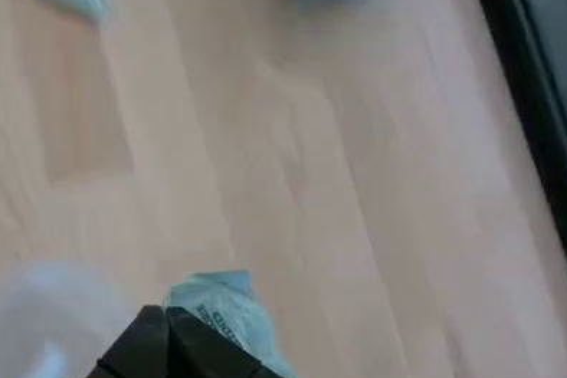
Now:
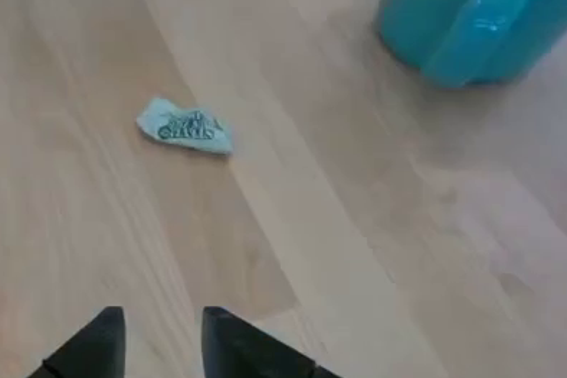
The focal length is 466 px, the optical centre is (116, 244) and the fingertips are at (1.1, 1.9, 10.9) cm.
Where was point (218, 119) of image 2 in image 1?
out of view
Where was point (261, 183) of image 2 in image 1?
[124, 55]
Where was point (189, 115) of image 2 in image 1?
out of view
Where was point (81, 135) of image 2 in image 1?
out of view
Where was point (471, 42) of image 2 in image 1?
out of view
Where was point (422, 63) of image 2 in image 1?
out of view
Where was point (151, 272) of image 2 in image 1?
[11, 126]
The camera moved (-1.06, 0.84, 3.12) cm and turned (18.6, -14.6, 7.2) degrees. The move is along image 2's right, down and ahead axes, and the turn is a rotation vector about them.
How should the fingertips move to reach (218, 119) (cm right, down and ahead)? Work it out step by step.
Same point in image 1: out of view, so can't triangulate
Depth by eye ≈ 26.3 cm
Right of the camera = (x − centre x) × depth / focal length = (218 − 116) × 26.3 / 466 = 5.8 cm
Down from the camera = (y − centre y) × depth / focal length = (119 − 244) × 26.3 / 466 = -7.1 cm
Offset = (right, down, depth) − fingertips = (5.8, -7.1, 26.3) − (1.1, 1.9, 10.9) = (4.7, -9.0, 15.4) cm
Would the fingertips close on that exact spot? no
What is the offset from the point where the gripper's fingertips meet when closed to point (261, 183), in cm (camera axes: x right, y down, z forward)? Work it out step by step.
Same point in image 1: (124, 55)
Lens distortion: small
Without the rotation = (124, 55) rotated by (-18.6, 14.6, -7.2) degrees = (228, 206)
Parallax in x = 228 − 261 = -33 px
Pixels from centre = 228 − 116 = 112 px
Depth = (focal length × move right − pixels from centre × move ahead) / parallax = (466 × (-1.06) − 112 × 3.12) / (-33) = (-493.96 − 349.44) / (-33) = -843.4 / (-33) = 25.6 cm
Right of the camera = (x − centre x) × depth / focal length = (261 − 116) × 25.6 / 466 = 8.0 cm
Down from the camera = (y − centre y) × depth / focal length = (183 − 244) × 25.6 / 466 = -3.4 cm
Offset = (right, down, depth) − fingertips = (8.0, -3.4, 25.6) − (1.1, 1.9, 10.9) = (6.9, -5.3, 14.7) cm
Would the fingertips close on that exact spot? no
